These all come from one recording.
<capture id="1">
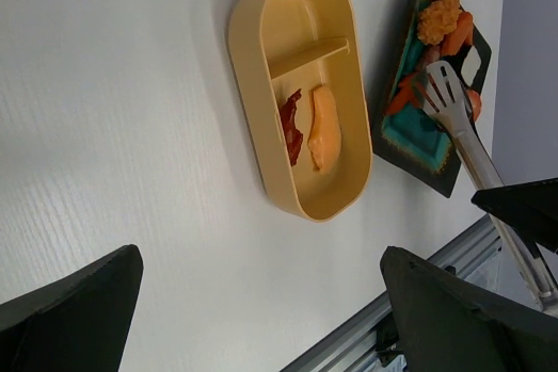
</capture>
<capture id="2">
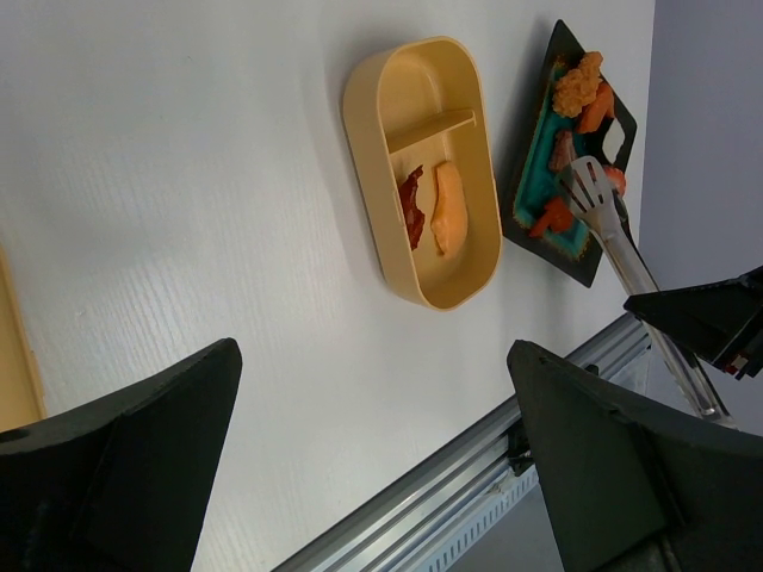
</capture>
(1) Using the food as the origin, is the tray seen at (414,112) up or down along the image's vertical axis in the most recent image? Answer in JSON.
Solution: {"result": "up"}
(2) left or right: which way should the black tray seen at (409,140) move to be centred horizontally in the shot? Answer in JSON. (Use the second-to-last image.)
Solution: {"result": "left"}
